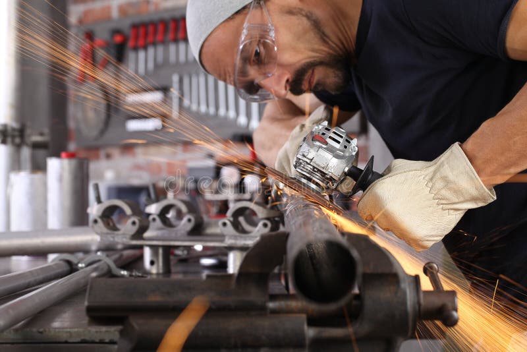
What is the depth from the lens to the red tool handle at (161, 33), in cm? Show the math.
Opposite edges: (162, 20), (159, 43)
Physical span across the view ≈ 20.4 cm
Span in pixels = √((162 − 159)² + (43 − 20)²) = 23 px
Focal length ≈ 460 px
Depth = focal length × physical span ÷ span in pixels = 460 × 20.4 ÷ 23 = 408.0 cm
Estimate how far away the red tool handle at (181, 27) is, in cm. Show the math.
Opposite edges: (182, 17), (182, 41)
Physical span across the view ≈ 21.1 cm
Span in pixels = 41 − 17 = 24 px
Depth = focal length × physical span ÷ span in pixels = 460 × 21.1 ÷ 24 = 404.4 cm
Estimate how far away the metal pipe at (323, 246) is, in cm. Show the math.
Opposite edges: (315, 203), (318, 305)
Physical span across the view ≈ 12.6 cm
Span in pixels = √((318 − 315)² + (305 − 203)²) = 102 px
Depth = focal length × physical span ÷ span in pixels = 460 × 12.6 ÷ 102 = 56.8 cm
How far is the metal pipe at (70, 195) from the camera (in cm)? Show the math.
Opposite edges: (65, 152), (65, 228)
Physical span across the view ≈ 27.2 cm
Span in pixels = 228 − 152 = 76 px
Depth = focal length × physical span ÷ span in pixels = 460 × 27.2 ÷ 76 = 164.6 cm
